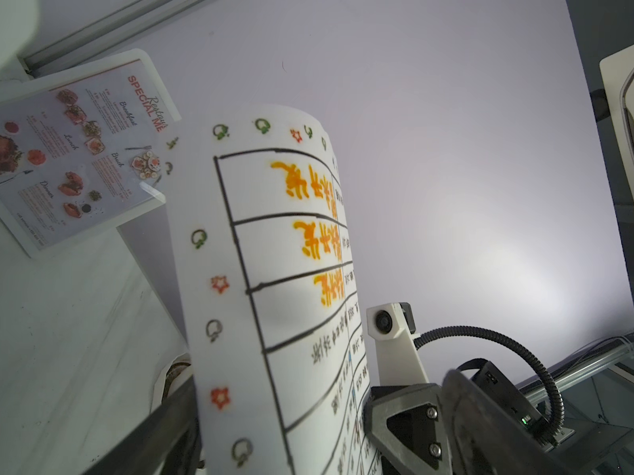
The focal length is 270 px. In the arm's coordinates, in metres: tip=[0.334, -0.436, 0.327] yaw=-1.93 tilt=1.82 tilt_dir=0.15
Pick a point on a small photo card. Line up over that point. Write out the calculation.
Small photo card: at (65, 151)
Where the gripper would land: (326, 388)
Offset right in the picture ≈ -0.289 m
Offset up in the picture ≈ 0.202 m
Picture right, in the arm's axes = (cos(yaw), sin(yaw)) = (cos(-1.93), sin(-1.93)) = (-0.352, -0.936)
Picture up, in the arm's axes = (-sin(yaw), cos(yaw)) = (0.936, -0.352)
Move = offset right · picture right + offset up · picture up = -0.289 · (-0.352, -0.936) + 0.202 · (0.936, -0.352) = (0.291, 0.199) m
Goal = tip + move = (0.334, -0.436) + (0.291, 0.199) = (0.625, -0.237) m
Distance to move = √(0.291² + 0.199²) = 0.353 m
Lined up before the move (within 0.02 m)? 0.353 ≥ 0.02, so no
